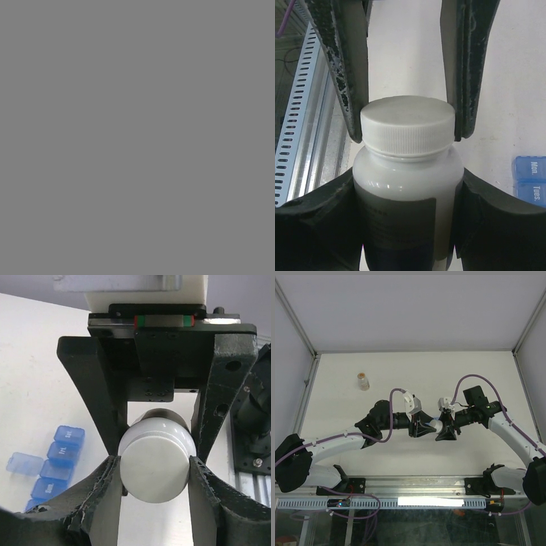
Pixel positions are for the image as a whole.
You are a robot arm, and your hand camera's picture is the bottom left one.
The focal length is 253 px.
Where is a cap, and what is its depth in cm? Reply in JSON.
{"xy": [157, 465], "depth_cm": 13.7}
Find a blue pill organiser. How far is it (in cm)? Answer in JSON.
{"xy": [60, 454], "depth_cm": 34.2}
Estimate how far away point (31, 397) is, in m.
0.417
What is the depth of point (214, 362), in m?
0.124
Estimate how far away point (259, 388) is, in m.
0.355
